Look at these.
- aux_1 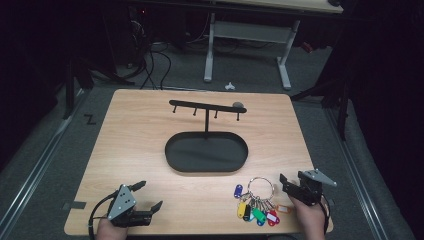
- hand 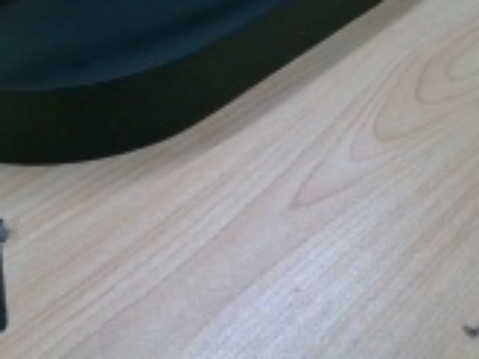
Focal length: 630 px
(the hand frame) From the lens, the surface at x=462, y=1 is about 12.2 inches away.
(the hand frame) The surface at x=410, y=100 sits 9.8 inches from the camera.
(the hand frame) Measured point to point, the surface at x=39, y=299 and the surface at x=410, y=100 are 6.1 inches apart.
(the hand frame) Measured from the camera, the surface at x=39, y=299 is 7.0 inches away.
